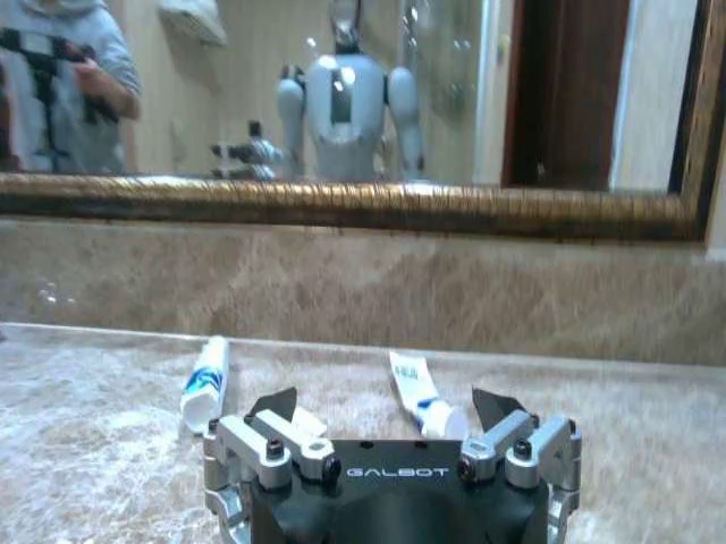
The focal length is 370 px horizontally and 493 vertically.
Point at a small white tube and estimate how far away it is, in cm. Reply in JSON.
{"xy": [202, 399], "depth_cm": 34.9}
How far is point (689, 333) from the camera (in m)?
0.501
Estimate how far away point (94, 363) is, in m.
0.475
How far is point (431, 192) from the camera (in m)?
0.485
